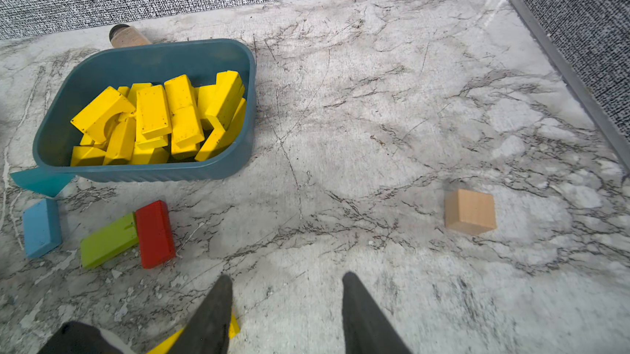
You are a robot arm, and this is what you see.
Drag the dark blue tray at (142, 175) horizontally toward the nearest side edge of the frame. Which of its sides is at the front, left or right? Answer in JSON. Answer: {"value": "left"}
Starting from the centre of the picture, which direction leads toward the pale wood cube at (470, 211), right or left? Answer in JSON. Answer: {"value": "right"}
